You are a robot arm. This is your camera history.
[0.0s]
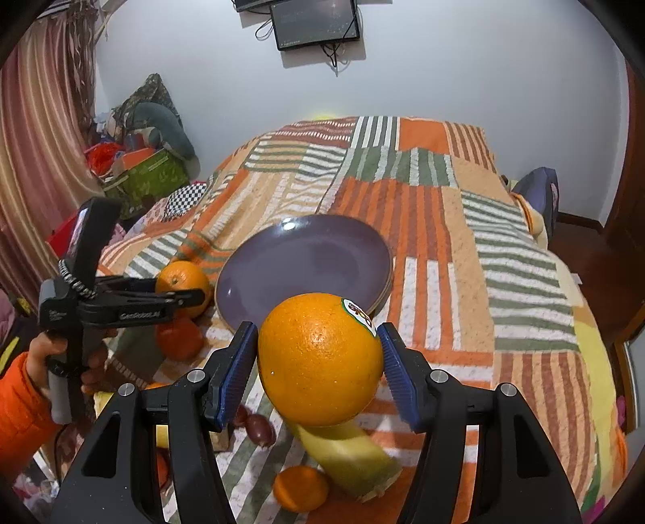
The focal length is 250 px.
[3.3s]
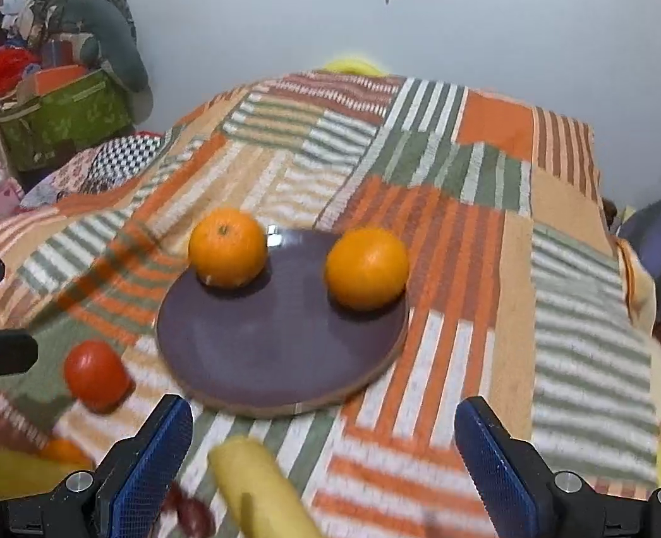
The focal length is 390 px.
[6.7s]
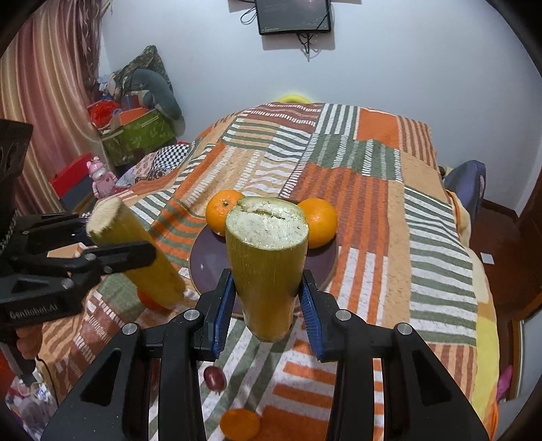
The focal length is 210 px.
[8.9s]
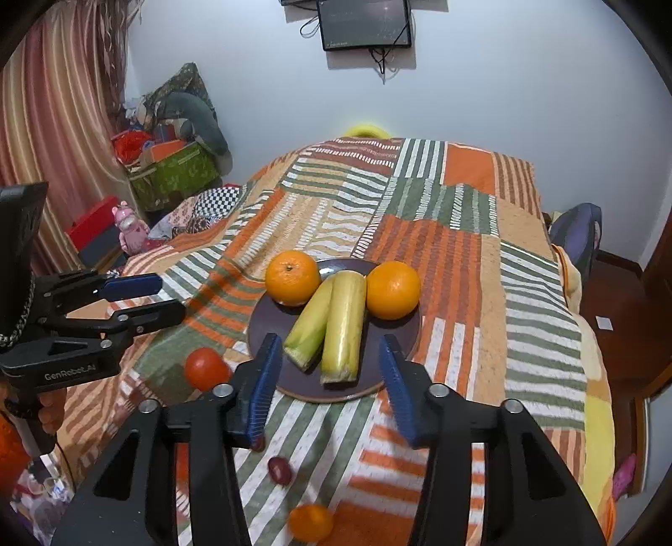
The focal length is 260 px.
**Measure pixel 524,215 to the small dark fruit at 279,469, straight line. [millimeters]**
Roughly 547 millimetres

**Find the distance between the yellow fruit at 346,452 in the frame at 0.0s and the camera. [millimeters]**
Roughly 112 millimetres

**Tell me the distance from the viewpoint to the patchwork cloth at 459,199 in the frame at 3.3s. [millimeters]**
Roughly 423 millimetres

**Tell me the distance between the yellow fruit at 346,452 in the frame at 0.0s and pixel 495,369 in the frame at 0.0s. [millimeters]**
Roughly 136 millimetres

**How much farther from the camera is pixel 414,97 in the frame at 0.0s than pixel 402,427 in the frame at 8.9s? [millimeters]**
870 millimetres

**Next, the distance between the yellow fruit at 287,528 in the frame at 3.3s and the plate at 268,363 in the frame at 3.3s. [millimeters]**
Roughly 127 millimetres

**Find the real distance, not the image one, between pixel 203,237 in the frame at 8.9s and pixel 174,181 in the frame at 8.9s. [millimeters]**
Roughly 1023 millimetres

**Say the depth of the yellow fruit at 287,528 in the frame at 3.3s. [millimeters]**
Roughly 151 millimetres

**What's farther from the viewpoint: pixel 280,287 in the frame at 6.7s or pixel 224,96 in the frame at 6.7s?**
Pixel 224,96 in the frame at 6.7s

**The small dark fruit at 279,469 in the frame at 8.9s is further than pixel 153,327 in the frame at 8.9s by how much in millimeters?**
Roughly 28 millimetres

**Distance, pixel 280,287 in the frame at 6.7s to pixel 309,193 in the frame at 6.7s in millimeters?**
Roughly 275 millimetres

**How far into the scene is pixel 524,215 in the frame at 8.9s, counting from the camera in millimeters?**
Roughly 385 millimetres

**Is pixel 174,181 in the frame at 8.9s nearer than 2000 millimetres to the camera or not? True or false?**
True

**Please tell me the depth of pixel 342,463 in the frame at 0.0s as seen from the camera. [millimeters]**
Roughly 107 millimetres

